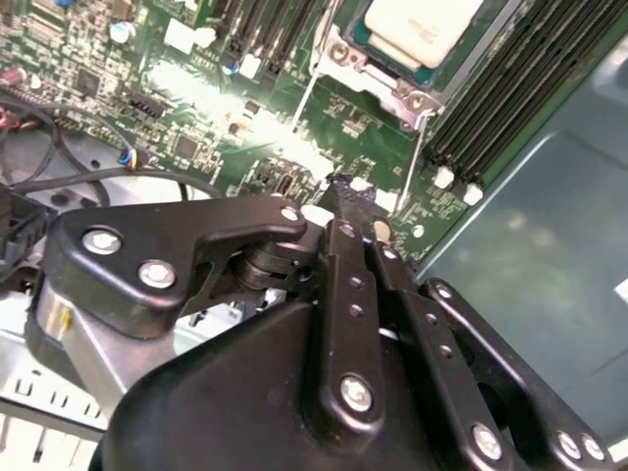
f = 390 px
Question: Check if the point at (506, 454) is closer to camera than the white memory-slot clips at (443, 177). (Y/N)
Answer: Y.

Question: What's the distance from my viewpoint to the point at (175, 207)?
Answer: Roughly 9cm.

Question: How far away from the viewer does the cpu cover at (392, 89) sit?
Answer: Roughly 19cm.

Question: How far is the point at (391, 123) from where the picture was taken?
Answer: Roughly 21cm.

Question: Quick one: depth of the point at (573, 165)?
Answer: Roughly 18cm.

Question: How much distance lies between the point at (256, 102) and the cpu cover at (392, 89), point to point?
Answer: Roughly 7cm.

